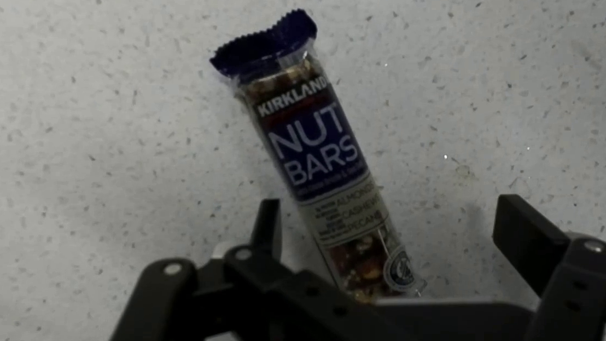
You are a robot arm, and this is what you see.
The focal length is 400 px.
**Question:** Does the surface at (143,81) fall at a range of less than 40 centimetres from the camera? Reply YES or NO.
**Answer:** YES

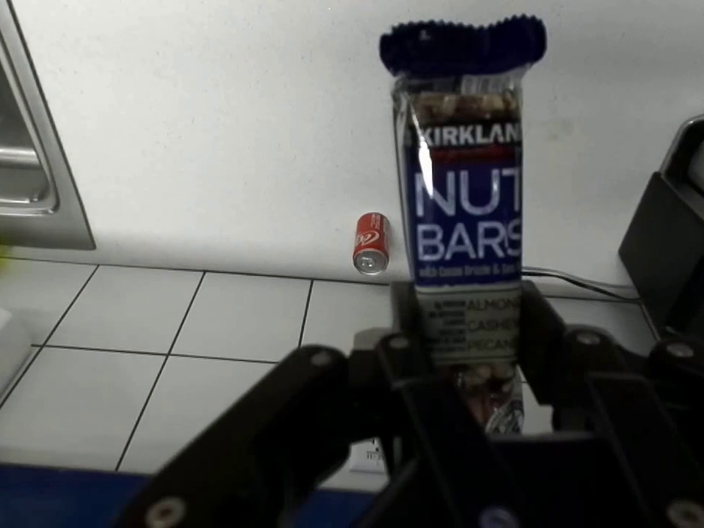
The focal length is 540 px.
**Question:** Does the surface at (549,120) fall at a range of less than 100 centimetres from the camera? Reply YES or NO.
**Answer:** YES

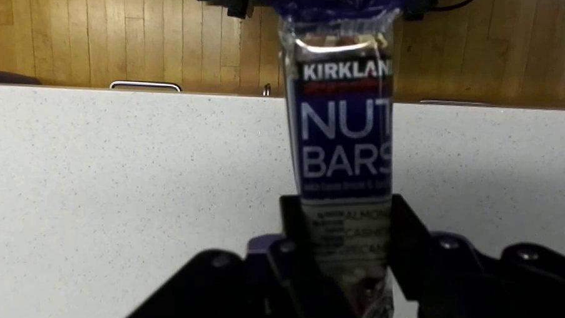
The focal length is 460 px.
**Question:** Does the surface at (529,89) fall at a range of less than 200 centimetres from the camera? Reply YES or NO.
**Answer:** YES

